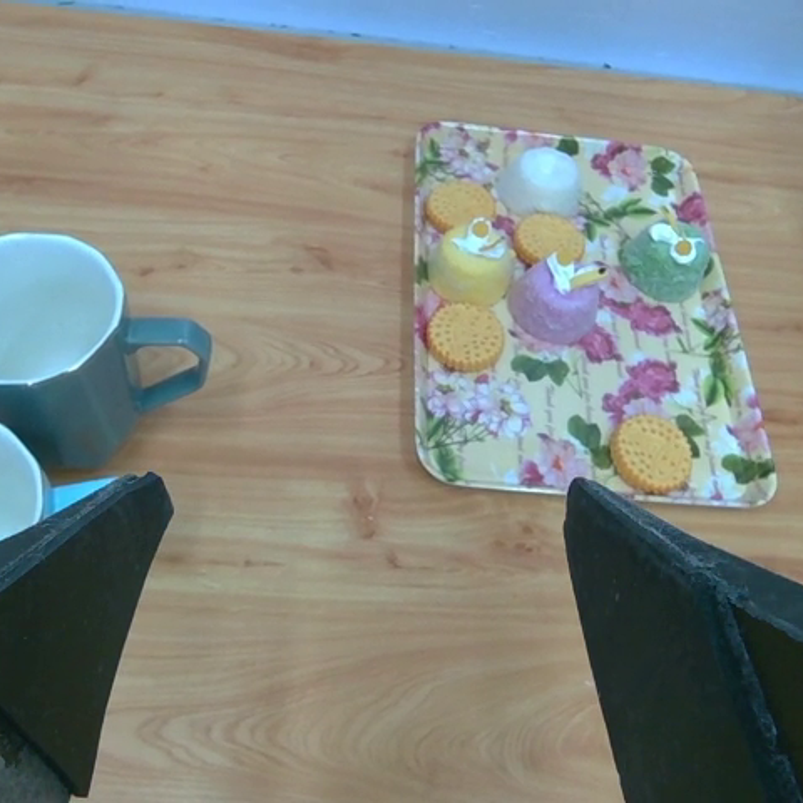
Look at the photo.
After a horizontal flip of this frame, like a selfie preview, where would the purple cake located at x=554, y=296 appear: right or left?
left
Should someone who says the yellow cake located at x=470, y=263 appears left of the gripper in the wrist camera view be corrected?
yes
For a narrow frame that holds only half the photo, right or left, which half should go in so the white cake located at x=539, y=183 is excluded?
left
